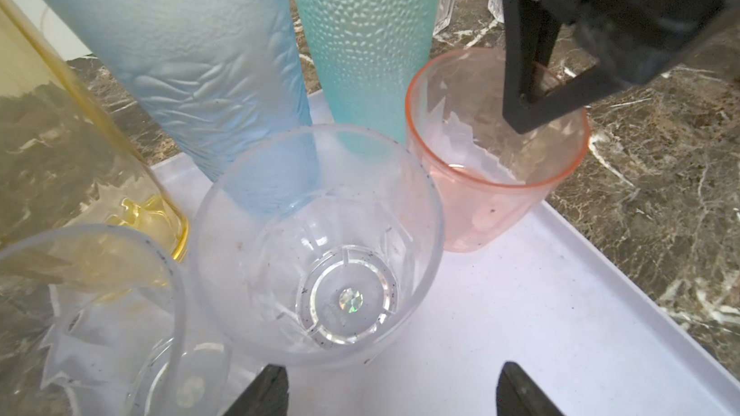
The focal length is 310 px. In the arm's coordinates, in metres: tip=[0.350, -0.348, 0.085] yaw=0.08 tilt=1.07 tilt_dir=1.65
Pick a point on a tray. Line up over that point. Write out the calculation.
Tray: at (534, 302)
Where the gripper would land: (387, 404)
Gap right in the picture ≈ 0.084 m
Gap up in the picture ≈ 0.045 m
Picture right, in the arm's axes = (cos(yaw), sin(yaw)) = (cos(0.08), sin(0.08)) = (0.997, 0.080)
Picture up, in the arm's axes = (-sin(yaw), cos(yaw)) = (-0.080, 0.997)
Move = gap right × picture right + gap up × picture up = 0.084 × (0.997, 0.080) + 0.045 × (-0.080, 0.997) = (0.080, 0.052) m
Goal = tip + move = (0.350, -0.348) + (0.080, 0.052) = (0.430, -0.296) m
Length of the move = √(0.080² + 0.052²) = 0.095 m
Lined up to begin with (within 0.02 m)? 0.095 ≥ 0.02, so no
